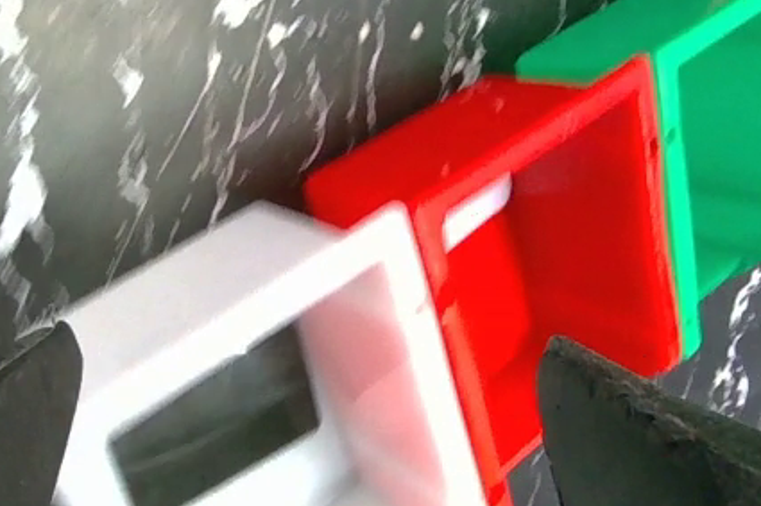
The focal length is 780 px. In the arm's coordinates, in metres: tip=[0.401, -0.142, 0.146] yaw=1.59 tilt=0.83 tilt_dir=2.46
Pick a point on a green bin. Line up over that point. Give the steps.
Green bin: pixel (720, 179)
Where the gripper would land: (73, 214)
Gap right in the image ≈ 0.334 m
Gap up in the image ≈ -0.017 m, ignoring height (the point only appears above the landing spot because of the viewpoint)
Image right, in the arm's axes = (cos(yaw), sin(yaw)) = (cos(1.59), sin(1.59)) = (-0.019, 1.000)
Image up, in the arm's axes = (-sin(yaw), cos(yaw)) = (-1.000, -0.019)
Move = gap right × image right + gap up × image up = 0.334 × (-0.019, 1.000) + (-0.017) × (-1.000, -0.019) = (0.011, 0.334) m
Goal = tip + move = (0.401, -0.142) + (0.011, 0.334) = (0.412, 0.192) m
Distance to move = √(0.011² + 0.334²) = 0.334 m
Lined up before moving (within 0.02 m)? 0.334 ≥ 0.02, so no
